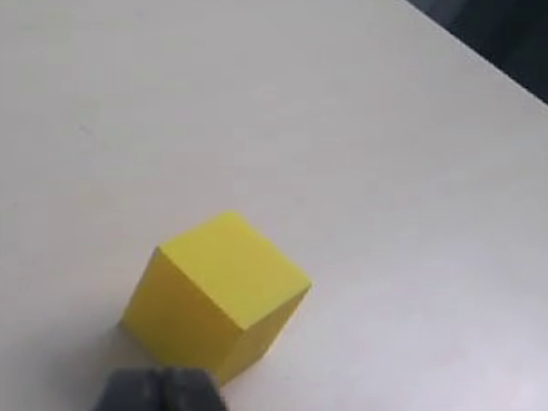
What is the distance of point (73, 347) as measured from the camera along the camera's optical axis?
17.48 inches

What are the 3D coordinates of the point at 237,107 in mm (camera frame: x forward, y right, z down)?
(677, -28, -75)

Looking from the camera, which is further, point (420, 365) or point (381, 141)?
point (381, 141)

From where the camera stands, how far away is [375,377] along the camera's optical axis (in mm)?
521

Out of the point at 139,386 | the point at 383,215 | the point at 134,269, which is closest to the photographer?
the point at 139,386

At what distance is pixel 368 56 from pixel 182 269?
1.504 ft

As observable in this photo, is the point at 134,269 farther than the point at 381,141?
No

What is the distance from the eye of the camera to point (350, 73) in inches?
31.26

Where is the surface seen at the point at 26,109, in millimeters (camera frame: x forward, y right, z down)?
(570, -163, -64)

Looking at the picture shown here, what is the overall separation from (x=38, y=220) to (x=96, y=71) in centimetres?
17.5

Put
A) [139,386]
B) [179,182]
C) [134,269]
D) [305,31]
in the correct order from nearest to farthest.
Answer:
[139,386]
[134,269]
[179,182]
[305,31]

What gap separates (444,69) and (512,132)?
9.4 cm

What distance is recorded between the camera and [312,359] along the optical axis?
510 mm

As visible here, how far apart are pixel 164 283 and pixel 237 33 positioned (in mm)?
381

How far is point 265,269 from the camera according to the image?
17.64 inches

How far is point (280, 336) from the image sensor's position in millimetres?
513

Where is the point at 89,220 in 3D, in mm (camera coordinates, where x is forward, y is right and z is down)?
(516, -109, 9)

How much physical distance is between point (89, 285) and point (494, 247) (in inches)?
12.76

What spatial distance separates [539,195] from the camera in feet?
2.494

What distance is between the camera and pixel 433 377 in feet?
1.776

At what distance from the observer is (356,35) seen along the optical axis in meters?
0.856

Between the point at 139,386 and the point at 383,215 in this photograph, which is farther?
the point at 383,215

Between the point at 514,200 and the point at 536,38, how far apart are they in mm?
1415
